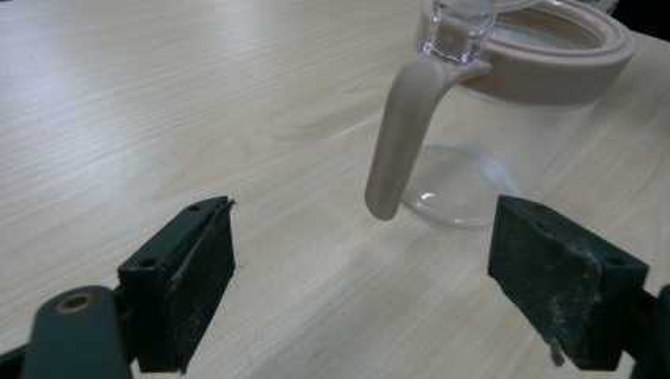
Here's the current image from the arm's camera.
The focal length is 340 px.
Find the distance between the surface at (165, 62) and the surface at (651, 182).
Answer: That's roughly 356 millimetres.
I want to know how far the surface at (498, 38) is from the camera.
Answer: It's about 114 millimetres away.
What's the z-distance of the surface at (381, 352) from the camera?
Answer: It's 132 millimetres away.
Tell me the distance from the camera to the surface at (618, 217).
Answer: Roughly 191 millimetres.
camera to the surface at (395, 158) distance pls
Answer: It's about 127 millimetres away.
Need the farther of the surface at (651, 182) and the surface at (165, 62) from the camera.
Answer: That's the surface at (165, 62).
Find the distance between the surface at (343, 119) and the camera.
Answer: Depth: 237 millimetres.
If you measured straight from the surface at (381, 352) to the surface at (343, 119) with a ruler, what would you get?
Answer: They're about 154 millimetres apart.
